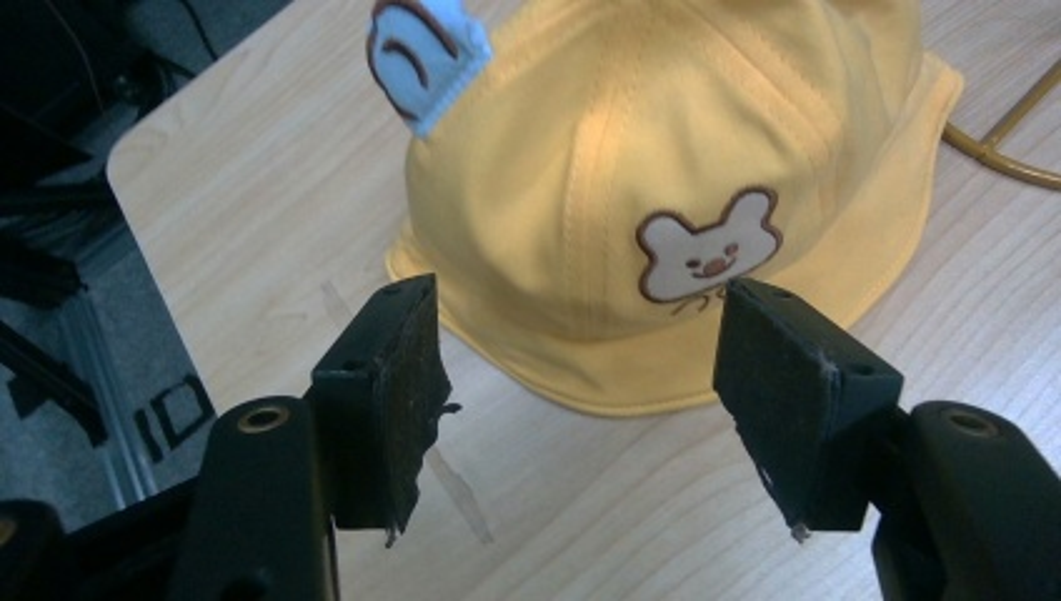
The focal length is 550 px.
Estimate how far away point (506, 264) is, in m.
0.174
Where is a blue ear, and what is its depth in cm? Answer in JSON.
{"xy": [429, 43], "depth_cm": 14.9}
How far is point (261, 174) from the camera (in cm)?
31.4
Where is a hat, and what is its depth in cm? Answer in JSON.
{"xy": [669, 146], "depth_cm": 15.2}
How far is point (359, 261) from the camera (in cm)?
28.0
